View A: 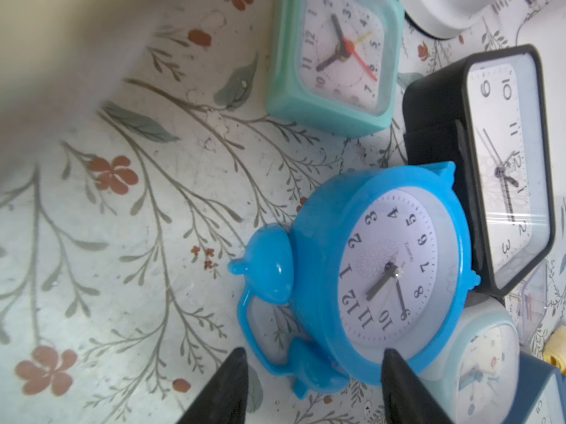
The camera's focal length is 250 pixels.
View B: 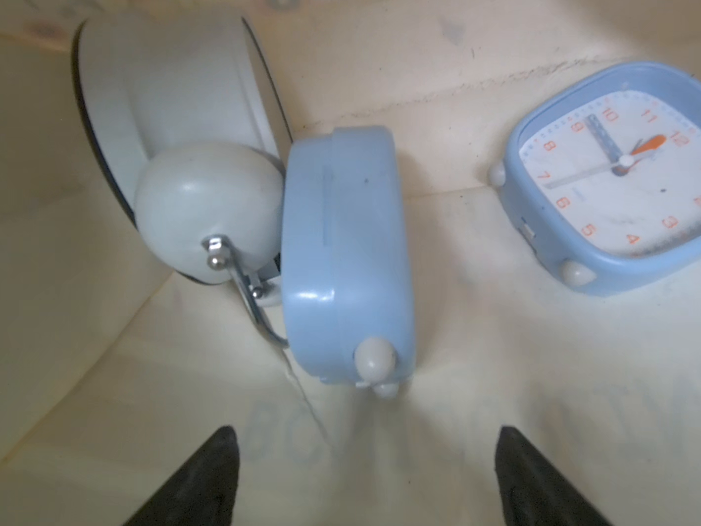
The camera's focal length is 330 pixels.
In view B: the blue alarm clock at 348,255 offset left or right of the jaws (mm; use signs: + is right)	-7
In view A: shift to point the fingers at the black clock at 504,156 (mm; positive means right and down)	137, -45
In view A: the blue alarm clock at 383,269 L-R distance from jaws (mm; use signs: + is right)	36
